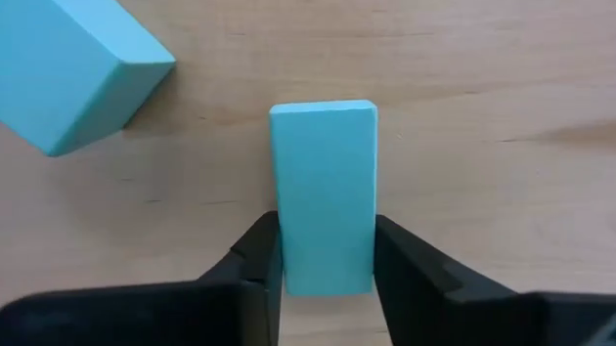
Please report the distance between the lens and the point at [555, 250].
107 mm
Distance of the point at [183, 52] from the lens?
90 mm
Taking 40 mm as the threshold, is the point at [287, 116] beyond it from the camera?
yes
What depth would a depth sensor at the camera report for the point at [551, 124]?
93 mm
